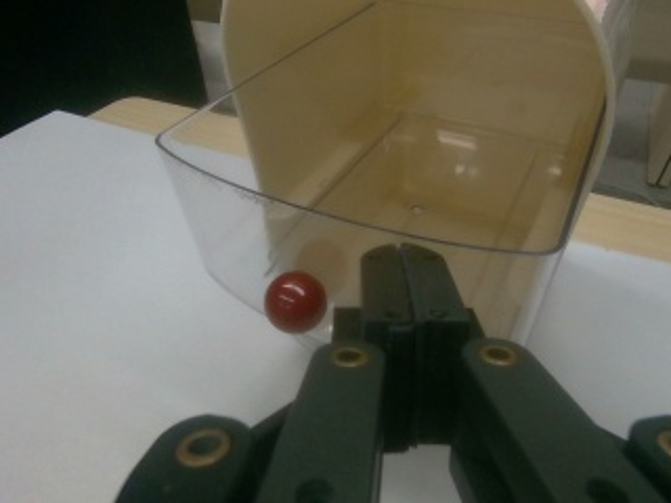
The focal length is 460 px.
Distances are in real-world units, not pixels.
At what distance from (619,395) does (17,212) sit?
0.472 metres

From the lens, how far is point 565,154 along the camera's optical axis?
0.856 ft

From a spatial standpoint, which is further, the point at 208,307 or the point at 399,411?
the point at 208,307

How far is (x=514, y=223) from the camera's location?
0.307 m

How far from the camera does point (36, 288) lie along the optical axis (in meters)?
0.336

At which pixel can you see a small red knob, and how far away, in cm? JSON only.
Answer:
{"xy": [296, 302], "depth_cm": 14.1}

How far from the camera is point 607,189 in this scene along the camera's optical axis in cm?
140.3

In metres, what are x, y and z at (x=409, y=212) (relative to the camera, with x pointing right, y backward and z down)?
(0.055, -0.331, -0.028)

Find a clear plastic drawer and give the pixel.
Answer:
(376, 198)

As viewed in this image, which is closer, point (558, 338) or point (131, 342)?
point (558, 338)

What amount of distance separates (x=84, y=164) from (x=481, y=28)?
38.5 cm

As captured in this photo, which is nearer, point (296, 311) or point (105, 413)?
point (296, 311)

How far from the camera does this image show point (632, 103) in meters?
1.769

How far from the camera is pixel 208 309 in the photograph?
0.311m

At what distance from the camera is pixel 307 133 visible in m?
0.212

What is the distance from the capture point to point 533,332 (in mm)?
274

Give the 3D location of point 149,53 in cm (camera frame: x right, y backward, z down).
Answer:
(-51.1, -127.9, -54.8)

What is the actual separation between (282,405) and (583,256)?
0.231m

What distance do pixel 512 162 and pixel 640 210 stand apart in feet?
0.582
